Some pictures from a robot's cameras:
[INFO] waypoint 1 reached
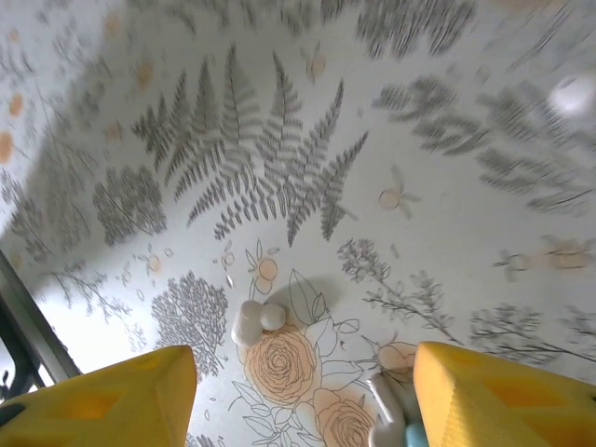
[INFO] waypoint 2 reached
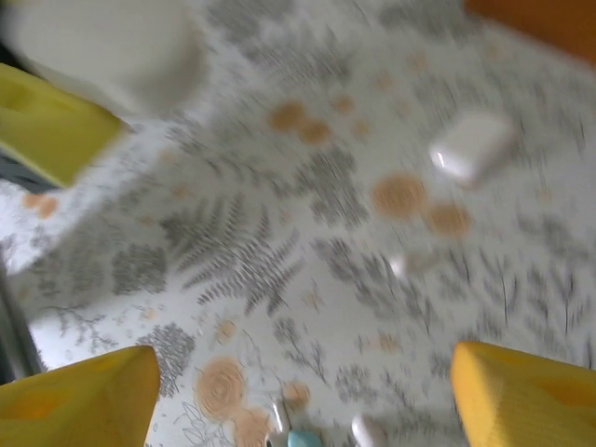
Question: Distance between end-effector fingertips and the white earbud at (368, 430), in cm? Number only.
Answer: 15.0

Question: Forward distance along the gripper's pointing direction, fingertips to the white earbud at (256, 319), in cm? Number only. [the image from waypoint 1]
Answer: 6.1

